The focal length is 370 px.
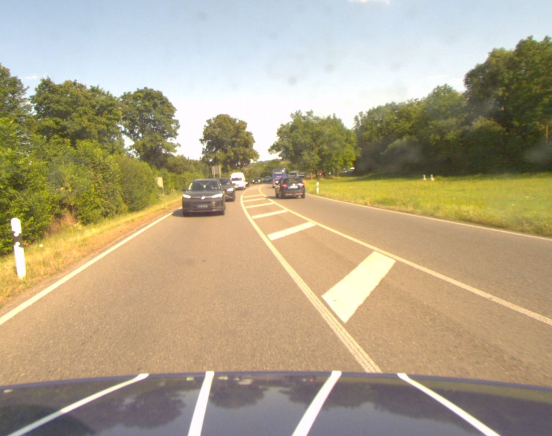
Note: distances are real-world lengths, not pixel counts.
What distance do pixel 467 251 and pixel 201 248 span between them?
564 cm

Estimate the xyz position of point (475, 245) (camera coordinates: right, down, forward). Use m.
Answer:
(4.19, 0.54, 9.23)

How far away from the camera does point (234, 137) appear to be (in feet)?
236

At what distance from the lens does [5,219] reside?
7.41 m

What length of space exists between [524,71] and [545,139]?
1640 centimetres

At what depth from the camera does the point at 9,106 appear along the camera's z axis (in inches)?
1507

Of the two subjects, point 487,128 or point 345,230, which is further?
point 487,128

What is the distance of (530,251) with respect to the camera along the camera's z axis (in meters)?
8.49

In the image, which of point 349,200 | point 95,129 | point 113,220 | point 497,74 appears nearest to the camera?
point 113,220

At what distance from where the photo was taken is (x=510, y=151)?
57416 mm

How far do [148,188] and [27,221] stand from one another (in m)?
13.3

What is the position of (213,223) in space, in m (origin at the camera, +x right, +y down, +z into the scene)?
(-2.53, 0.20, 14.14)

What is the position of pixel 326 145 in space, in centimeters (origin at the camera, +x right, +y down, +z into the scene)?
(960, -1548, 8087)

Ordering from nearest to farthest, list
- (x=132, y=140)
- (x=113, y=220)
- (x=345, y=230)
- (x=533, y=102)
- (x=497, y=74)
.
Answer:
(x=345, y=230) < (x=113, y=220) < (x=533, y=102) < (x=132, y=140) < (x=497, y=74)

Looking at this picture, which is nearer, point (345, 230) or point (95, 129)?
point (345, 230)

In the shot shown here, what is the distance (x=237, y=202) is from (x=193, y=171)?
1136 inches

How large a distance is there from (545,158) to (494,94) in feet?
47.4

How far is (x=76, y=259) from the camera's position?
24.6 feet

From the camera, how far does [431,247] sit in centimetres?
893

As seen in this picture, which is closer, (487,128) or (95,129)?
(95,129)

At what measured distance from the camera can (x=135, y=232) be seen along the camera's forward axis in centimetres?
1185

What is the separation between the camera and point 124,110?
52.8 meters

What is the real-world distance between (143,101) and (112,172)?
4594 centimetres
